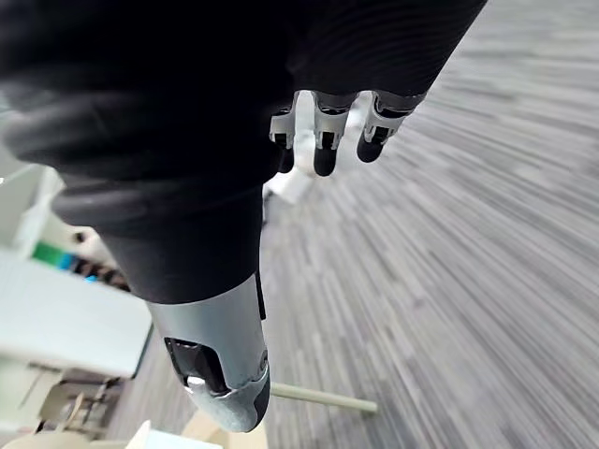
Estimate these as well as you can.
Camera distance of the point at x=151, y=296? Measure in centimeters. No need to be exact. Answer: Approximately 6 centimeters.
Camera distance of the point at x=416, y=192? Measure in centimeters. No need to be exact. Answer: Approximately 110 centimeters.
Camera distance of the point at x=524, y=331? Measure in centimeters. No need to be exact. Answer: Approximately 57 centimeters.
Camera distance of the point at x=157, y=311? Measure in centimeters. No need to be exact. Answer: Approximately 7 centimeters.
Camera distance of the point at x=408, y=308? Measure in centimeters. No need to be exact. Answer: Approximately 83 centimeters.
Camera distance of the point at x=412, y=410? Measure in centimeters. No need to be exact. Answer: Approximately 66 centimeters.
